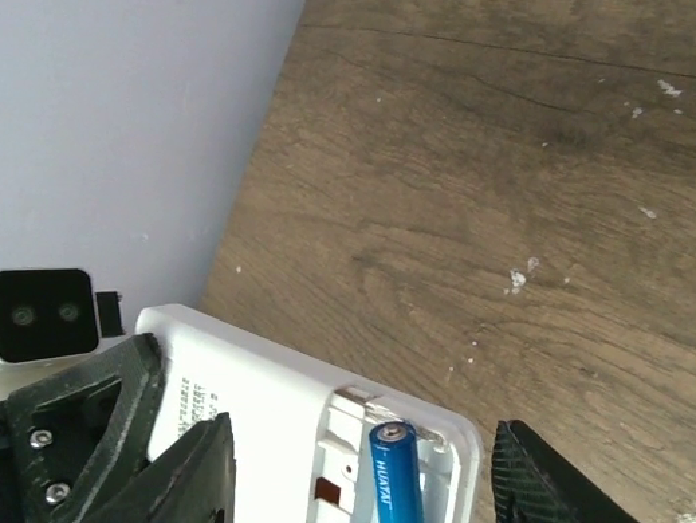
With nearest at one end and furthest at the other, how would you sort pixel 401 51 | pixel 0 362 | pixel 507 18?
1. pixel 0 362
2. pixel 507 18
3. pixel 401 51

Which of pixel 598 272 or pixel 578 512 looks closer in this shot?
pixel 578 512

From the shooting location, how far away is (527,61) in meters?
0.347

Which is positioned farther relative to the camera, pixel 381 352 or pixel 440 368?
pixel 381 352

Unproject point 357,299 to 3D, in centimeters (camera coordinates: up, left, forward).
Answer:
(-3.1, -0.8, 43.1)

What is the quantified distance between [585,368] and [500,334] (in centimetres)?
5.7

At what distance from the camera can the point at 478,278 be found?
0.354 meters

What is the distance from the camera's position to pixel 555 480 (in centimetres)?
7.0

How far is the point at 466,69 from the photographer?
1.255 ft

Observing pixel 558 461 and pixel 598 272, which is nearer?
pixel 558 461

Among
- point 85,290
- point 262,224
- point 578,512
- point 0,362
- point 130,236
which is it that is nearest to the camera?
point 578,512

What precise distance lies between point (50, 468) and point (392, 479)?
14.0 cm

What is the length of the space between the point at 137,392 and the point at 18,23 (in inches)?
17.20

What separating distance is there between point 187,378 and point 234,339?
1.9 cm

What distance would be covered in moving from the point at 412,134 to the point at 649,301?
0.215 meters

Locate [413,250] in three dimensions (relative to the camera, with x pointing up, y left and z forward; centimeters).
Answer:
(0.9, -5.0, 39.6)

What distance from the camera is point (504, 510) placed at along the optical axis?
0.093 meters

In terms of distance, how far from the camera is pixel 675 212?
27.2cm

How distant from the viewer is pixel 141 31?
51.4 centimetres

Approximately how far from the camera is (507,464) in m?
0.091

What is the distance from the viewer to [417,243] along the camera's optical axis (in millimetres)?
394

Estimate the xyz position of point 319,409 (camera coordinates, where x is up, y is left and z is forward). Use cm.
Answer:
(-3.6, 0.7, 12.7)

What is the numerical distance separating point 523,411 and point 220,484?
26.4 centimetres
